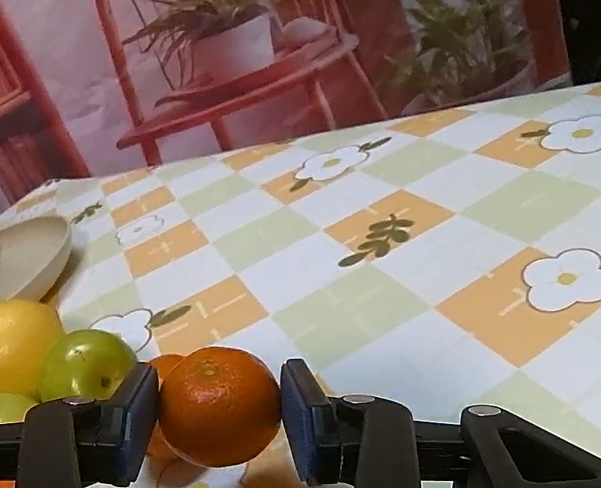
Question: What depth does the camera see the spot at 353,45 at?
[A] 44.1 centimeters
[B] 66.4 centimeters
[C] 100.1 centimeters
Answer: C

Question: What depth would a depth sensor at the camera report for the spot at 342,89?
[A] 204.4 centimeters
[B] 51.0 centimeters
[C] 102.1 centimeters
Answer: C

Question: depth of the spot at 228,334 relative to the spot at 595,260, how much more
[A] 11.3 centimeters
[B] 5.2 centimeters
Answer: B

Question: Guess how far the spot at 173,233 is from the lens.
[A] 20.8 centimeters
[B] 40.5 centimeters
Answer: B

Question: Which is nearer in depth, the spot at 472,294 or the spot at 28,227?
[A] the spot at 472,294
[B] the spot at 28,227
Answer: A

